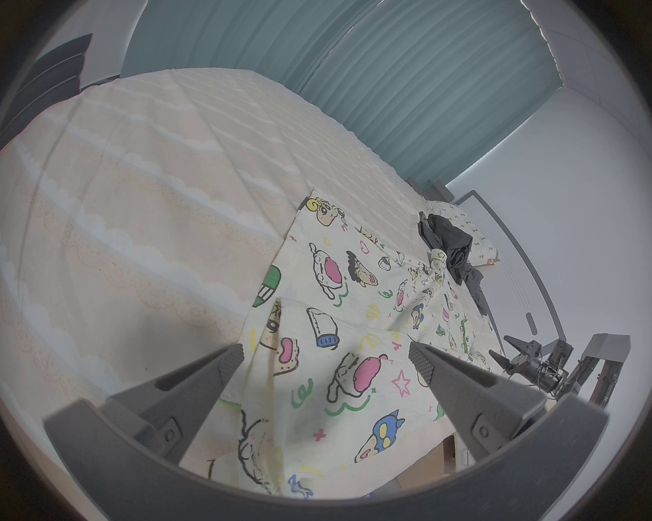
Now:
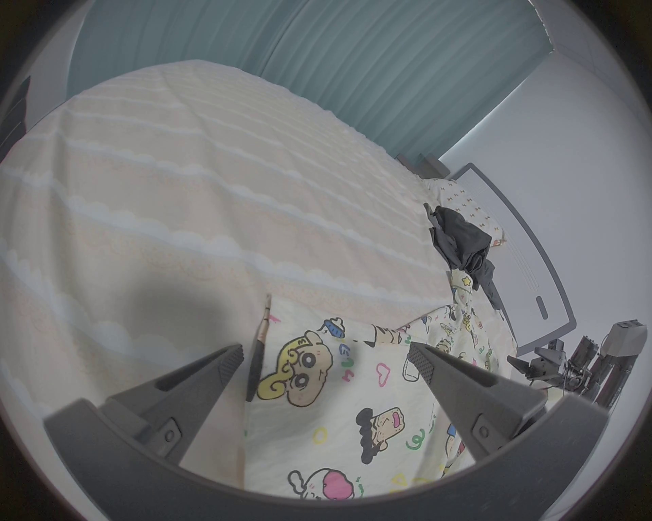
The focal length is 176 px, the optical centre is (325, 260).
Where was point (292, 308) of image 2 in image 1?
[322, 194]
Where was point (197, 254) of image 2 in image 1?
[282, 167]
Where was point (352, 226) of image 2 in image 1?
[355, 193]
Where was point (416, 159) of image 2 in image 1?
[425, 184]
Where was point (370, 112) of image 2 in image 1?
[387, 137]
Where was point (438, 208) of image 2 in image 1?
[431, 215]
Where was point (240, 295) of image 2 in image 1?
[299, 185]
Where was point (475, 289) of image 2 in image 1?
[458, 283]
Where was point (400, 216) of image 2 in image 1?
[393, 207]
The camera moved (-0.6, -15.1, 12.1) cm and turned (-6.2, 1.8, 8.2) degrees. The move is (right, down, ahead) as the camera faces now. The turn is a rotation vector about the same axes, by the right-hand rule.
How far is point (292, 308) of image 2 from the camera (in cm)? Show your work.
In image 1: (322, 194)
Lens distortion: small
Corrected for the turn = (322, 194) rotated by (6.2, -1.8, -8.2) degrees = (305, 173)
Disparity in y = 173 - 308 = -135 px
Pixels from centre = 173 - 260 = -87 px
Depth = (focal length * move down - pixels from centre * move ahead) / disparity = (176 * (-15.1) - (-87) * 12.1) / (-135) = (-2657.6 - (-1052.7)) / (-135) = -1604.9 / (-135) = 11.9 cm
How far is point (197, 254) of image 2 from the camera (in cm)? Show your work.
In image 1: (282, 167)
Lens distortion: too large to triangulate
Depth by eye: about 10.5 cm
